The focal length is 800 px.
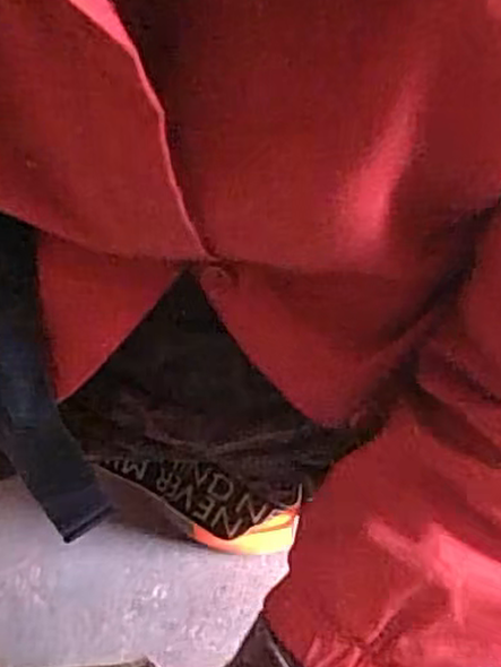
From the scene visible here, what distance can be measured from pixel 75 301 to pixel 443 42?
18.3cm

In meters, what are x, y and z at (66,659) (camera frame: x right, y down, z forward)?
(-0.157, 0.276, 0.637)

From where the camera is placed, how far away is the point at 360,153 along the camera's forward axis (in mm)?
184

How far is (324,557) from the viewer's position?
0.301 metres

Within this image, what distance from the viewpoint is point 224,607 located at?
0.661 m

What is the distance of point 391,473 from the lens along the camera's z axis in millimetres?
301

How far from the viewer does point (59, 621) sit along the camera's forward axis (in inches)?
25.77

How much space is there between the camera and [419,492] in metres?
0.290

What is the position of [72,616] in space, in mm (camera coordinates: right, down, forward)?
(-154, 245, 658)

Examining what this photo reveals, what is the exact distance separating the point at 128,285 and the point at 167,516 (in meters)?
0.440

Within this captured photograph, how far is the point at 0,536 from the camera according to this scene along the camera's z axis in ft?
2.265

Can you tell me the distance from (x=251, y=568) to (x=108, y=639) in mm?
139

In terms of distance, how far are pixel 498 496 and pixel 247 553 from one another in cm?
44.6

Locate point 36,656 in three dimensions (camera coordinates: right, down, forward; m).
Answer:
(-0.182, 0.274, 0.637)

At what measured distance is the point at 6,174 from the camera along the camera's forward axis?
22.8 centimetres

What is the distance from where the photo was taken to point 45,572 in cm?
67.7

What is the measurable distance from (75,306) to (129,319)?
2.1 centimetres
